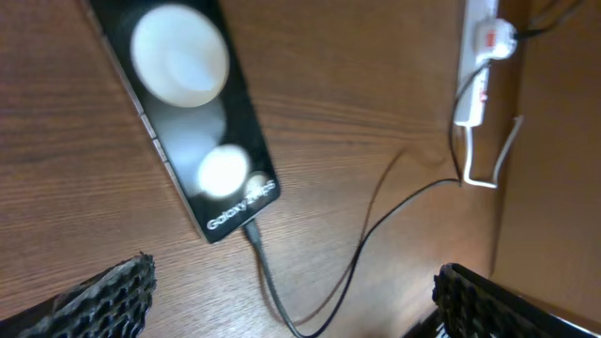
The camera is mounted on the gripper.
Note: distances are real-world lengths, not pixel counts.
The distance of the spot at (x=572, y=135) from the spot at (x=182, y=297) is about 87.7 centimeters.
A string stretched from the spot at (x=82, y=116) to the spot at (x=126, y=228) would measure 6.5 centimeters.
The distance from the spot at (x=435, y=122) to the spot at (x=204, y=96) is 35.7 centimeters.
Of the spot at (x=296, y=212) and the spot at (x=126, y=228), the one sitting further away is the spot at (x=296, y=212).
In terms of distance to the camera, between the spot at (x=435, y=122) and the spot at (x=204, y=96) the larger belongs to the spot at (x=435, y=122).
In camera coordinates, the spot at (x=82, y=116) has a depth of 15.4 centimeters.
